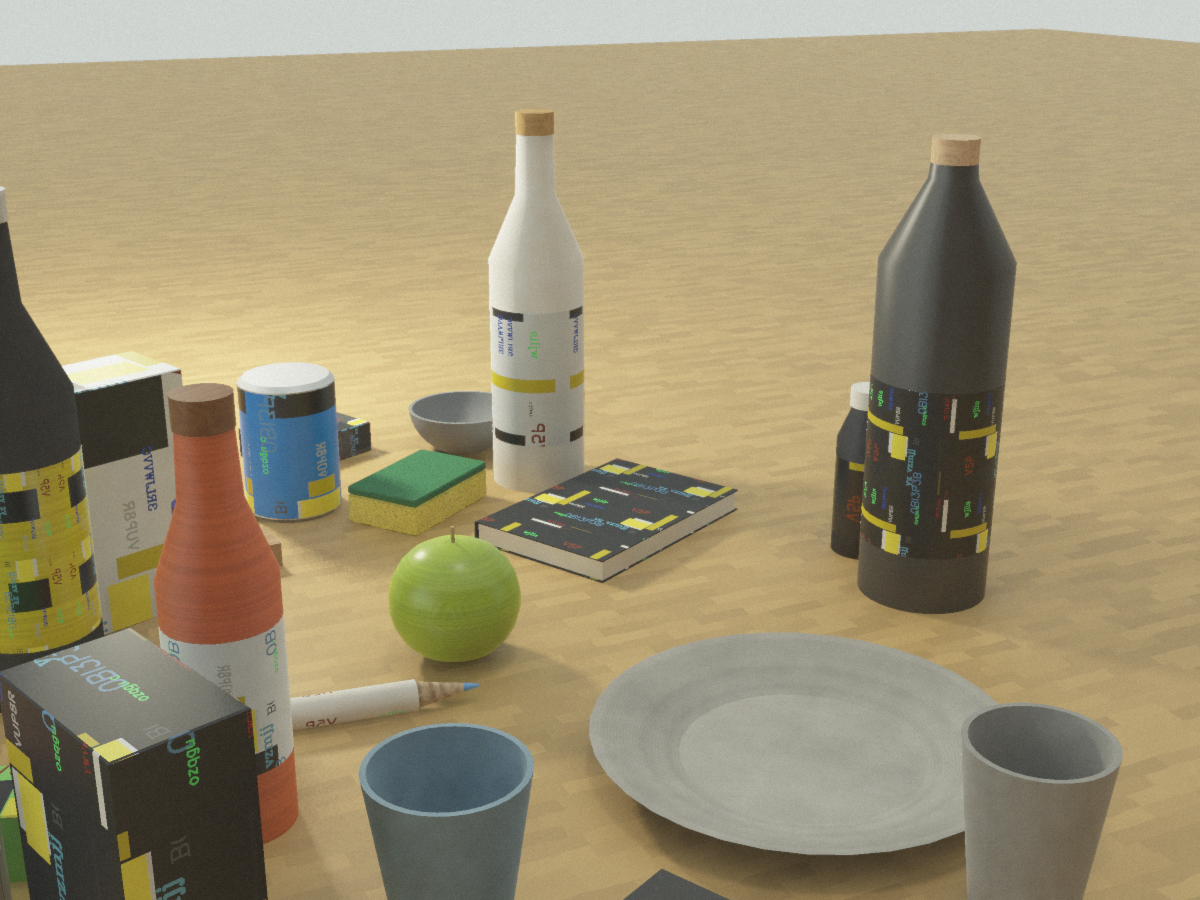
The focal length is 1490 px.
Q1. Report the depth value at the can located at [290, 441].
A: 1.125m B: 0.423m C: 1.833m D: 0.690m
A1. A

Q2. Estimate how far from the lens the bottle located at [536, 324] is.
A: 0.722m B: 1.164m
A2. B

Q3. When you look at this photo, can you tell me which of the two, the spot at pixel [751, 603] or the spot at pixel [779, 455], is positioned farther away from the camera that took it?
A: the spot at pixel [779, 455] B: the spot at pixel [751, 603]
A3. A

